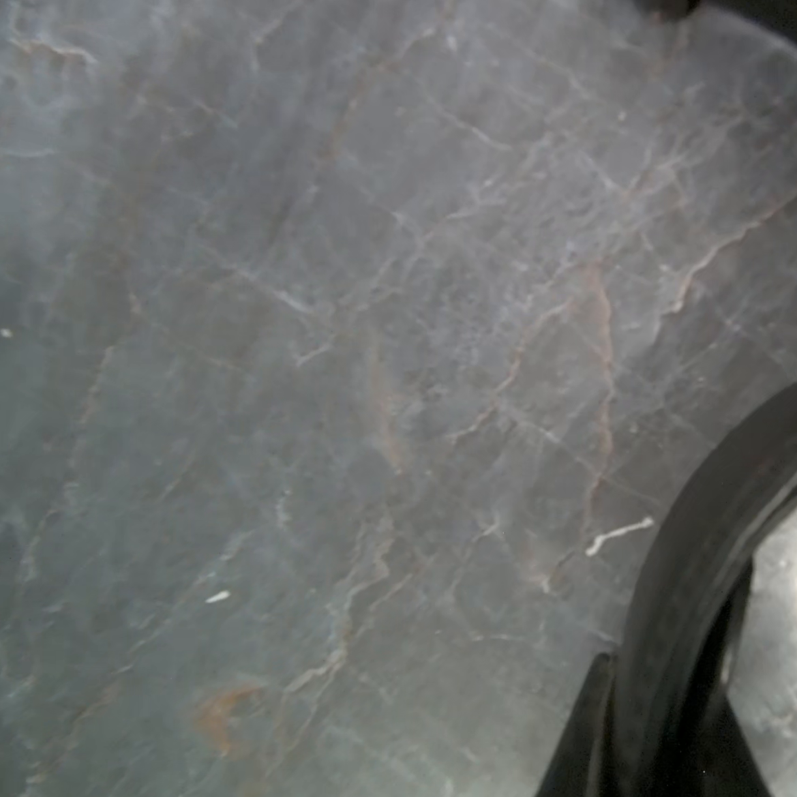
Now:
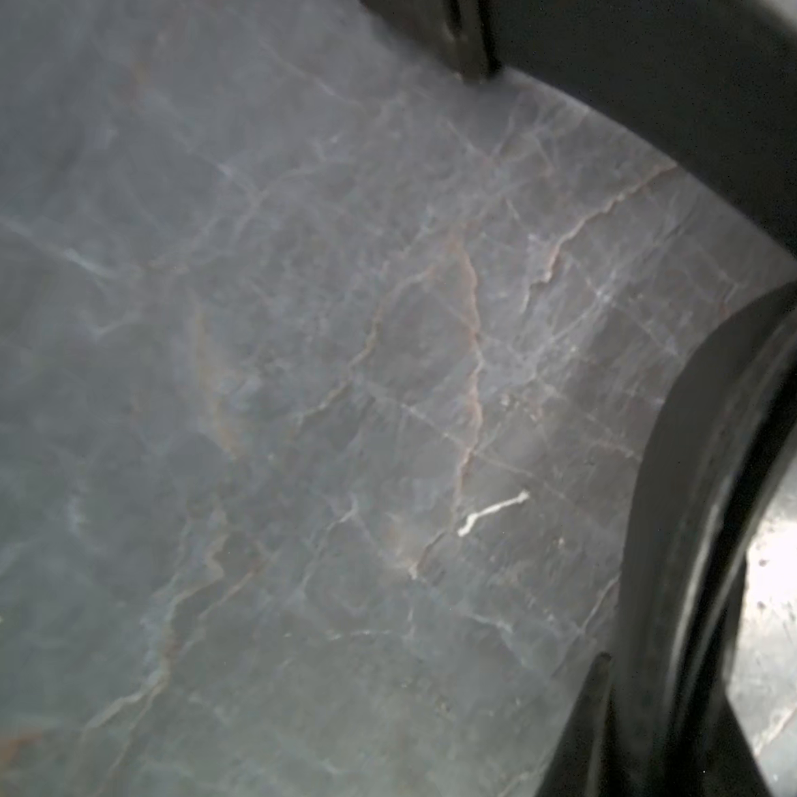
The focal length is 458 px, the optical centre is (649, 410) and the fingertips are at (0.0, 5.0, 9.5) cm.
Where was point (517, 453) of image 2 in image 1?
[644, 480]
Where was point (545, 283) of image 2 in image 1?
[675, 314]
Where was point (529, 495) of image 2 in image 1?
[653, 521]
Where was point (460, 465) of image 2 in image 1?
[590, 488]
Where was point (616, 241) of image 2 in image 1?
[748, 269]
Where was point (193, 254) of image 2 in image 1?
[372, 292]
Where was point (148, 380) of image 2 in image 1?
[335, 401]
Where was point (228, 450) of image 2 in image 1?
[395, 465]
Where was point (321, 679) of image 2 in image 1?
[464, 675]
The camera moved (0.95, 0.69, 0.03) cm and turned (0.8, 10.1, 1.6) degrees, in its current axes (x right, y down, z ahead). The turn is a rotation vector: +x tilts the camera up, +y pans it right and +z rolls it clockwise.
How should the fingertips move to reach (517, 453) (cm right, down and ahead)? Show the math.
In image 1: (644, 480)
Lens distortion: small
Without the rotation = (644, 480) rotated by (-0.8, -10.1, -1.6) degrees = (564, 489)
Parallax in x = 564 - 517 = 47 px
Pixels from centre = 564 - 649 = -85 px
Depth = (focal length * move right - pixels from centre * move ahead) / parallax = (458 * 0.95 - (-85) * 0.03) / 47 = (435.1 - (-2.55)) / 47 = 437.65 / 47 = 9.3 cm
Right of the camera = (x - centre x) * depth / focal length = (517 - 649) * 9.3 / 458 = -2.7 cm
Down from the camera = (y - centre y) * depth / focal length = (453 - 410) * 9.3 / 458 = 0.9 cm
Offset = (right, down, depth) - fingertips = (-2.7, 0.9, 9.3) - (0.0, 5.0, 9.5) = (-2.7, -4.1, -0.2) cm
Between the fingers? no
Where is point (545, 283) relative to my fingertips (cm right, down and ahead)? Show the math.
In image 1: (675, 314)
Lens distortion: small
Without the rotation = (675, 314) rotated by (-0.8, -10.1, -1.6) degrees = (591, 321)
Parallax in x = 591 - 545 = 46 px
Pixels from centre = 591 - 649 = -58 px
Depth = (focal length * move right - pixels from centre * move ahead) / parallax = (458 * 0.95 - (-58) * 0.03) / 46 = (435.1 - (-1.74)) / 46 = 436.84 / 46 = 9.5 cm
Right of the camera = (x - centre x) * depth / focal length = (545 - 649) * 9.5 / 458 = -2.2 cm
Down from the camera = (y - centre y) * depth / focal length = (283 - 410) * 9.5 / 458 = -2.6 cm
Offset = (right, down, depth) - fingertips = (-2.2, -2.6, 9.5) - (0.0, 5.0, 9.5) = (-2.2, -7.6, 0.0) cm
Between the fingers? no
